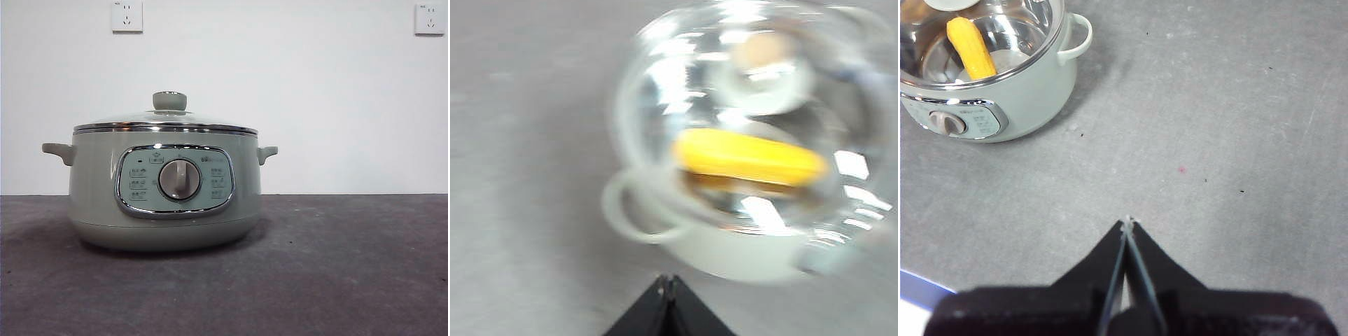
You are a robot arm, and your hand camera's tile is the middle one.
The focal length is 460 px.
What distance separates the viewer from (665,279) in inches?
5.06

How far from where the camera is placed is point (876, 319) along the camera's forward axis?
428 mm

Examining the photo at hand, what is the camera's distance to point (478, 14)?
670 mm

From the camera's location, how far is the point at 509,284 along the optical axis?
0.470 metres

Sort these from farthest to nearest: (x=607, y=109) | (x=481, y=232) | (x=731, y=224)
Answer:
1. (x=607, y=109)
2. (x=481, y=232)
3. (x=731, y=224)

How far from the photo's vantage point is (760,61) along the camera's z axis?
338 mm

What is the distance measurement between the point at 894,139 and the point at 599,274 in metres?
0.300

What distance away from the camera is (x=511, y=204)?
1.695 feet

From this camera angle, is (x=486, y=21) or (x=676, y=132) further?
(x=486, y=21)

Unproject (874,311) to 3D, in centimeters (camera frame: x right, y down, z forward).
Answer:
(18.8, 13.5, 43.2)

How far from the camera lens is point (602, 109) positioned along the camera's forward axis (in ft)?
1.878

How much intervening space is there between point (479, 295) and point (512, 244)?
61 mm

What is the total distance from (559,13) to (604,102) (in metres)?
0.172

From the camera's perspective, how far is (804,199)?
0.437 m

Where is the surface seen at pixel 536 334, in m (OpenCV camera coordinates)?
(-0.135, 0.163, 0.443)

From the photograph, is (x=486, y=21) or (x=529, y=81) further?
(x=486, y=21)

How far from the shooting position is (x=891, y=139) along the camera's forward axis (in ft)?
1.214

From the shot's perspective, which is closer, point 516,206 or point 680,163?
point 680,163

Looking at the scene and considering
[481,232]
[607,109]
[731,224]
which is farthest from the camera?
[607,109]

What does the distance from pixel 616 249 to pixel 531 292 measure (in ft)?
0.315

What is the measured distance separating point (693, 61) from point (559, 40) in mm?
258

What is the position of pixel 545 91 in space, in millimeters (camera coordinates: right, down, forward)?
(-164, -97, 594)

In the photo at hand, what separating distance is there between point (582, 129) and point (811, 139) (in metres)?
0.263
